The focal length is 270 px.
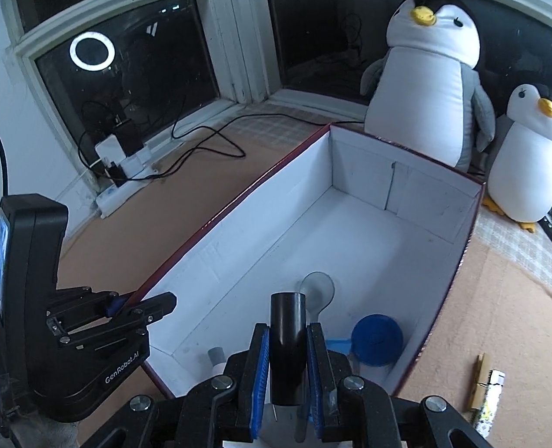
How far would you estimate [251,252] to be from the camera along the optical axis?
29.0cm

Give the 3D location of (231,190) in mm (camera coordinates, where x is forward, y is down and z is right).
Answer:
(401, -51, -66)

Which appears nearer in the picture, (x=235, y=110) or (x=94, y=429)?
(x=94, y=429)

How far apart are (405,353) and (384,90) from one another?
13.36 inches

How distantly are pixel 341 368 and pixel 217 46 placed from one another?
2.168 feet

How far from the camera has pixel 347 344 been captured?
8.25 inches

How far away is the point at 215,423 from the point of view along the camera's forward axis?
0.178 ft

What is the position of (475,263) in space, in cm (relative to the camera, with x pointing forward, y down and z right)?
(25.9, 3.9, 24.2)

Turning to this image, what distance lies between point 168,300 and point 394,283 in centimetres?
22.3

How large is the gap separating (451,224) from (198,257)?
0.277 meters

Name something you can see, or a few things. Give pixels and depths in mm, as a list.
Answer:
- box (373, 228): 313 mm
- smooth black plastic tube (287, 346): 103 mm

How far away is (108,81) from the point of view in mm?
396

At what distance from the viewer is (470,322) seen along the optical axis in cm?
21.4

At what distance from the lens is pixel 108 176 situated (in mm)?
425

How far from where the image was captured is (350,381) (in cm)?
6.9

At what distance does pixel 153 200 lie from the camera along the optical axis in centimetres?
42.5

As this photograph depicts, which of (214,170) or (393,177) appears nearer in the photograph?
(393,177)

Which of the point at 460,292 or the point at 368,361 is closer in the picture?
the point at 368,361
